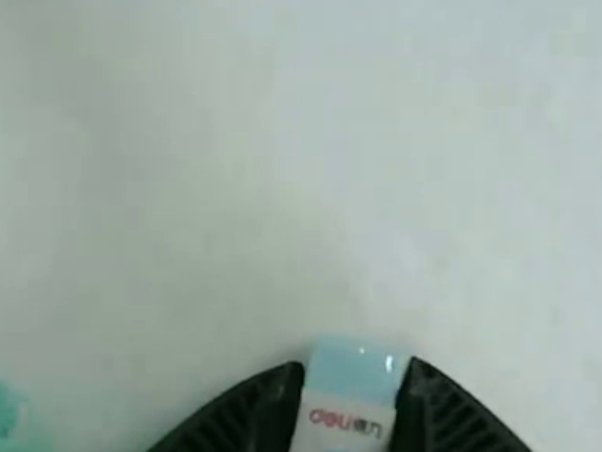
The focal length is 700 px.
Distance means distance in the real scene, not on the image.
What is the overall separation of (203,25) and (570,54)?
83 mm

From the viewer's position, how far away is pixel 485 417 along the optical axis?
11.2cm

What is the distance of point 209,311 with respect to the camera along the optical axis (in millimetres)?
156

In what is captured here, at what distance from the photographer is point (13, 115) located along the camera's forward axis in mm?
157

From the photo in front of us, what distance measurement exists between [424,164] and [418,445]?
0.220ft

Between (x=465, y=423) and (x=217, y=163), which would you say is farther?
(x=217, y=163)

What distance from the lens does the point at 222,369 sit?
6.04 inches

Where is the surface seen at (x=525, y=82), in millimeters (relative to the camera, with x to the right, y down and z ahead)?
(52, -33, 160)

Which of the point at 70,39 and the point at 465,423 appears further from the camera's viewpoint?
the point at 70,39

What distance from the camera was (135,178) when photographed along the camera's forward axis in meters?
0.157

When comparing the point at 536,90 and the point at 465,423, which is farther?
the point at 536,90

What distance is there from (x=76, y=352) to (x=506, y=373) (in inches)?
3.76

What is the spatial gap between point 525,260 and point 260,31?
78mm

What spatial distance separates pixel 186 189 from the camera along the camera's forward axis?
6.18 inches

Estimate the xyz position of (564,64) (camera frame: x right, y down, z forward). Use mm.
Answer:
(61, -37, 161)

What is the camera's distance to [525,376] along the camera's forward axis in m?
0.152

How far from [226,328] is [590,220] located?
8.6cm

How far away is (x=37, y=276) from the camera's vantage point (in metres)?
0.158

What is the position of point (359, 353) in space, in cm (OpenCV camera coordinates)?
(1.1, 2.5, 13.2)

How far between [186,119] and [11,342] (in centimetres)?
6.2

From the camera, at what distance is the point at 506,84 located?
16.0cm
